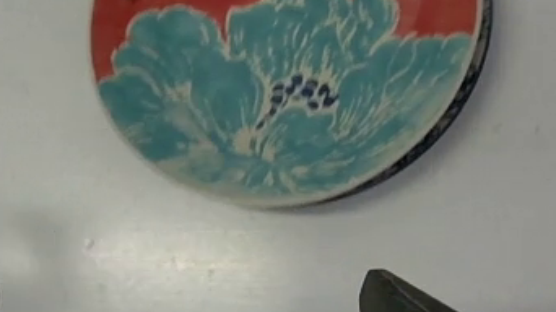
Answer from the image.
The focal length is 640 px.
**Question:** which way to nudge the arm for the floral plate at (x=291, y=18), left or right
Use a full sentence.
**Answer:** In this image, the floral plate sits on the gripper's right.

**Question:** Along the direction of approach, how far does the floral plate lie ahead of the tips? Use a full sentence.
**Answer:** The floral plate lies ahead of the gripper tips, along the gripper axis, by 9.2 inches.

